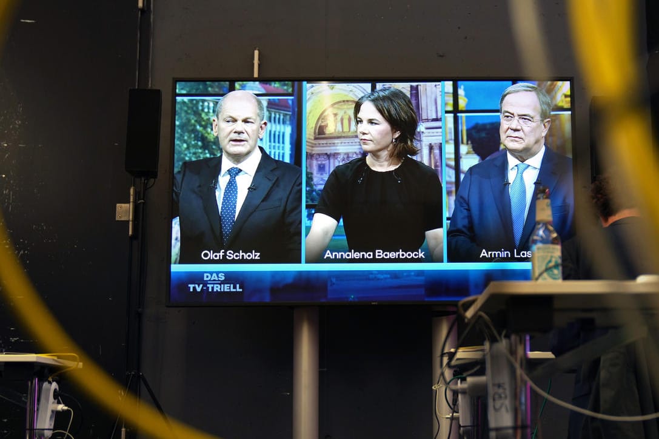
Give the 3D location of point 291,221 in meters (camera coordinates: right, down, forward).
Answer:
(-0.18, 0.01, 3.74)

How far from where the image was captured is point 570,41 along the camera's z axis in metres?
4.28

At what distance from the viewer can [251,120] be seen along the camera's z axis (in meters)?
3.84

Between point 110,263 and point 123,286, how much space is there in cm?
14

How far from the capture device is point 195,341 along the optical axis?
160 inches

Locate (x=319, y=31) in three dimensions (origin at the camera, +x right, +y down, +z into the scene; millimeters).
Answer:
(-58, -1053, 4305)

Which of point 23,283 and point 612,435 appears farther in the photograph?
point 23,283

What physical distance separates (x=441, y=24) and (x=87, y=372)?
269cm

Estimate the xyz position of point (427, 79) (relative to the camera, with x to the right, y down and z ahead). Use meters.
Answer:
(0.49, -0.70, 3.83)

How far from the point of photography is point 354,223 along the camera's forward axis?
3.71 metres

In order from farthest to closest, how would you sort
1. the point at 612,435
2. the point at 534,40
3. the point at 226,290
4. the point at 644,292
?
the point at 534,40 > the point at 226,290 > the point at 612,435 > the point at 644,292

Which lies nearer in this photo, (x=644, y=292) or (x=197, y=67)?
(x=644, y=292)

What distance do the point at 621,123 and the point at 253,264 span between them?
2094 millimetres

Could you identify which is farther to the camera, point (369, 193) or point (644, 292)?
point (369, 193)

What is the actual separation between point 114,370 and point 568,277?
2482 mm

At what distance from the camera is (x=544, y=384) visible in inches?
153

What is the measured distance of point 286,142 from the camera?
3797 mm

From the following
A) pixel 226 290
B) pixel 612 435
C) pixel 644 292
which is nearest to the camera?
pixel 644 292

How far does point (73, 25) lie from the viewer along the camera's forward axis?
168 inches

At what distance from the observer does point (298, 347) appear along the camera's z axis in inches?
145

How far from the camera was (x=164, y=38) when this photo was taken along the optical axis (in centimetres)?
432

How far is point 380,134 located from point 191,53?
4.11 ft

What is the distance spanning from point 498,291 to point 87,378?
2952 mm
